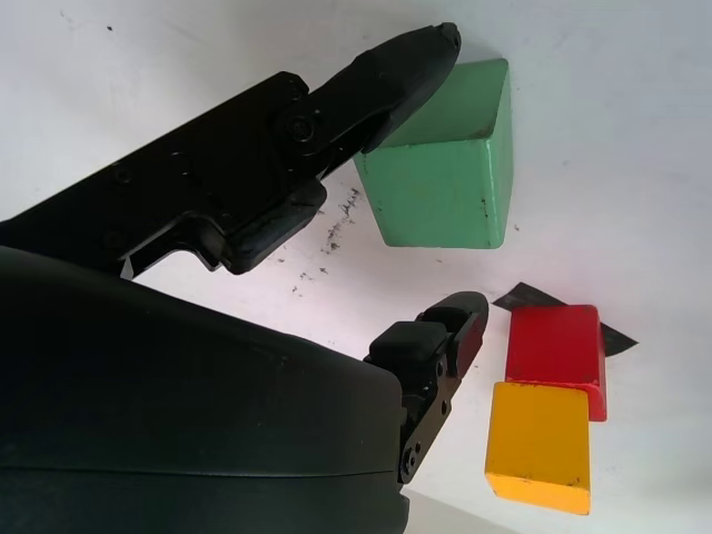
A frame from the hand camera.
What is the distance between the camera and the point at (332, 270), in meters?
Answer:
0.285 m
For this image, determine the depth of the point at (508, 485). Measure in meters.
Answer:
0.210 m
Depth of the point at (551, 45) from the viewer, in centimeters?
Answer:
14.3 cm
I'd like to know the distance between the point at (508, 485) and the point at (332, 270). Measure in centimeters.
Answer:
15.7 cm
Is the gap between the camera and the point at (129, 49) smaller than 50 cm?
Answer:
yes
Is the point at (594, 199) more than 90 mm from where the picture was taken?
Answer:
yes
